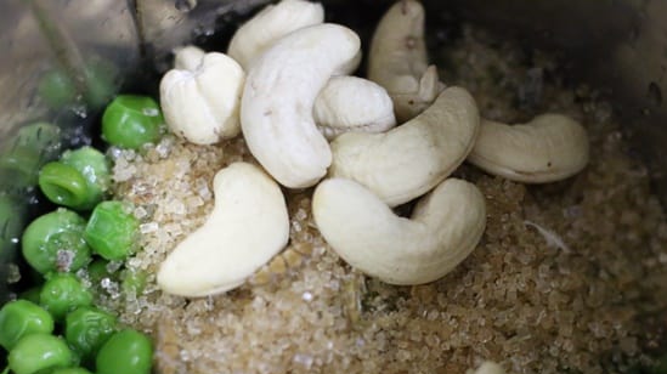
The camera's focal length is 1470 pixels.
distance camera the cashew nut at pixel (400, 234)
Round it. Spell it out. Twenty centimetres.
how far away is the green pea at pixel (56, 242) from the spot at pixel (507, 300)
Round it. Spell it out. Six centimetres.
I want to know how far the green pea at pixel (56, 242) is from the camera. Round it. Spell it out. Twenty-one centimetres.
